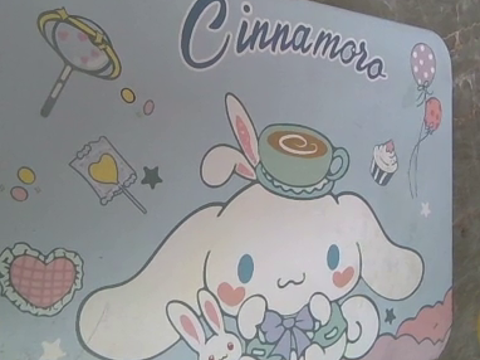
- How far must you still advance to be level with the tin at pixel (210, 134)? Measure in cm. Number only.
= 5
